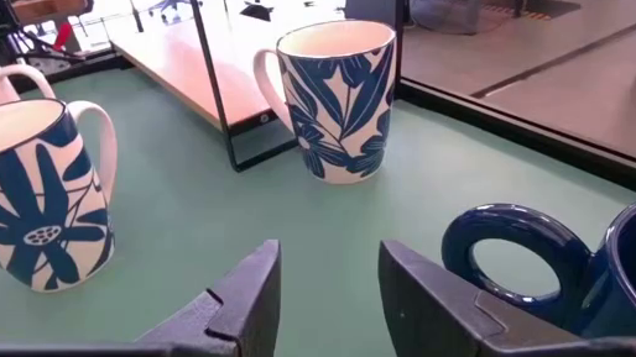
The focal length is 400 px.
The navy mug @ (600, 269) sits 5.2 inches from the camera.
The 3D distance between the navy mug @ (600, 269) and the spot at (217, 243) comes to 8.9 inches.
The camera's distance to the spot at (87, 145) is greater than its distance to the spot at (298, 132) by 4.8 inches.
